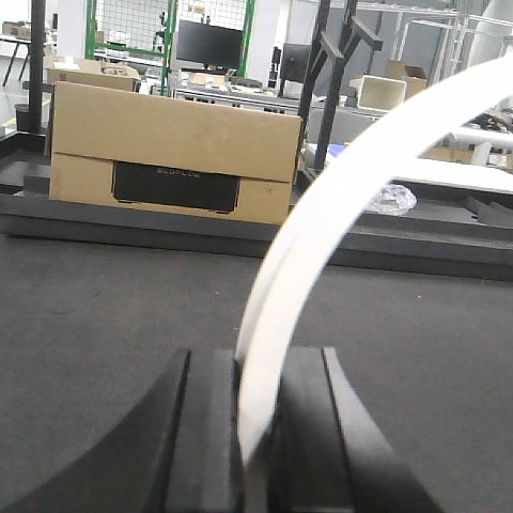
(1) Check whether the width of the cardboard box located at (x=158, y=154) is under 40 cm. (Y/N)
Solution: Y.
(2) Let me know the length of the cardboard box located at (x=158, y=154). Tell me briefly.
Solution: It measures roughly 44.9 cm.
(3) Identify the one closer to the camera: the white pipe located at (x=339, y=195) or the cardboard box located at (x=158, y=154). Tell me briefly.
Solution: The white pipe, it seems.
